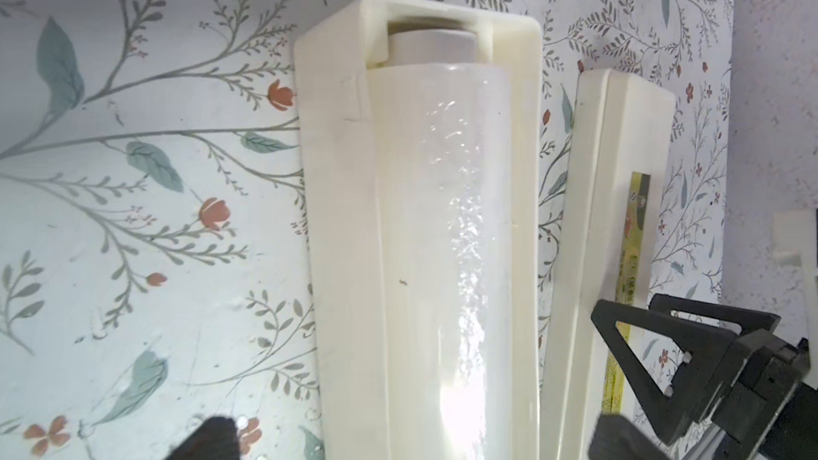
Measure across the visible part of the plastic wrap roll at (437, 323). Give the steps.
Actual size ≈ 5.2 cm
Edges: (386, 327), (509, 319)
Size in pixels = √((509 − 386)² + (327 − 319)²) = 123 px
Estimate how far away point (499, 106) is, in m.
0.161
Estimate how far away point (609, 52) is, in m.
0.316
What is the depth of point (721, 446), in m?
0.236
